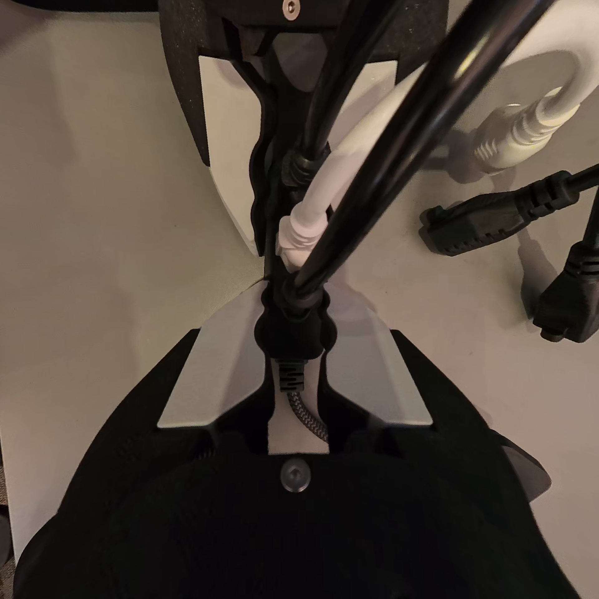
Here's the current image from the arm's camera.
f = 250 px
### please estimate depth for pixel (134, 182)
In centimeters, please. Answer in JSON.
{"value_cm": 16.4}

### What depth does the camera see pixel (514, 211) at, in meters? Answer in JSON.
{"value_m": 0.131}

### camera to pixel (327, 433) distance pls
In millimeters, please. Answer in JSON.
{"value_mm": 173}

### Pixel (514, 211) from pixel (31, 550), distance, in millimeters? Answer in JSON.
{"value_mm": 338}

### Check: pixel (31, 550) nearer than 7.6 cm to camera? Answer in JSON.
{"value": false}

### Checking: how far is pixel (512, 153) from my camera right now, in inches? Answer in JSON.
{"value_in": 4.9}

